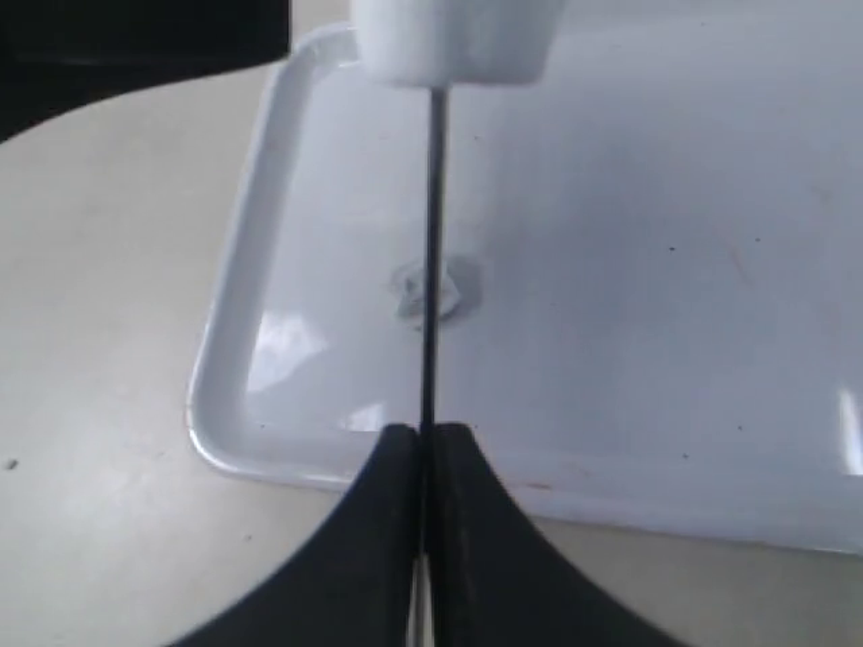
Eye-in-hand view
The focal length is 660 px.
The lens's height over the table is 207 millimetres.
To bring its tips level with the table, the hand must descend 92 millimetres.
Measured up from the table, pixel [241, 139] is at 0 millimetres.
